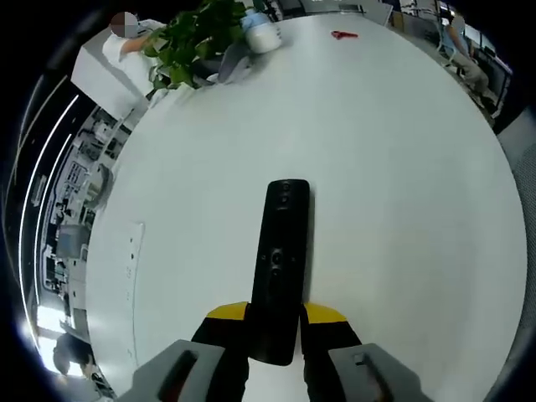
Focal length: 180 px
What does the long black remote control at (272, 313) measure across? Round it.
about 3 centimetres

